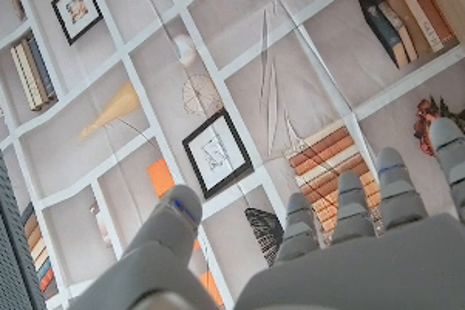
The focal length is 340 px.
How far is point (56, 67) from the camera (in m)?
0.697
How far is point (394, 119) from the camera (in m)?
0.502
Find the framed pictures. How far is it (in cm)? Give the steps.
Position in the image: (218, 155)
Opposite edges: (201, 126), (230, 184)
Span in pixels = √((230 − 201)² + (184 − 126)²) = 65 px
Physical span ≈ 10.4 cm
Distance = focal length × physical span / span in pixels = 340 × 10.4 / 65 = 54.4 cm
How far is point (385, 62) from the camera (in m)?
0.510
